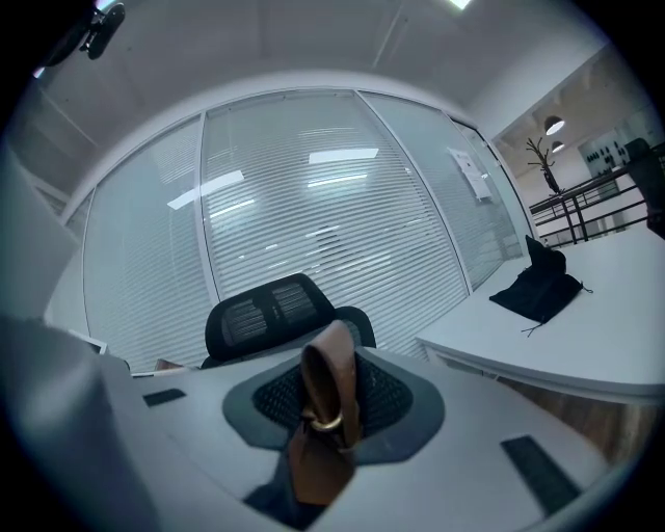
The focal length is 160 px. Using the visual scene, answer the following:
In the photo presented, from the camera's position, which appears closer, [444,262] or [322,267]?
[322,267]

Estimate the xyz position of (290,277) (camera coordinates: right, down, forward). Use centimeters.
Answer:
(-12.7, 3.1, 44.4)

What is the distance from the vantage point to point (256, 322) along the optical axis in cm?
39.5

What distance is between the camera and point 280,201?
596mm

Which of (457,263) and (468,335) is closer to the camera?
(468,335)

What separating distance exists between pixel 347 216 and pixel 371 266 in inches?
9.05

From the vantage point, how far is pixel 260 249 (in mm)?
549

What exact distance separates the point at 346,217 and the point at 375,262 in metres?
0.221

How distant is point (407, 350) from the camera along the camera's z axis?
1.923 feet

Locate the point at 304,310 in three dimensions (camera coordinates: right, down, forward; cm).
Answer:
(-7.9, 11.6, 41.3)

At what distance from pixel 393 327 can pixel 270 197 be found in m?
0.730

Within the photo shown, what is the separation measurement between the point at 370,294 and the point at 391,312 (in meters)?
0.117

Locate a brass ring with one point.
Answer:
(325, 421)

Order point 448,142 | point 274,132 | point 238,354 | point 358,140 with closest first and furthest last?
point 238,354, point 274,132, point 358,140, point 448,142

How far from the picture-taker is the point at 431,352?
1.744ft

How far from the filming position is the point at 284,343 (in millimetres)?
413

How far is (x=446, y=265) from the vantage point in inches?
27.47

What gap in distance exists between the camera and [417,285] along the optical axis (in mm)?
646
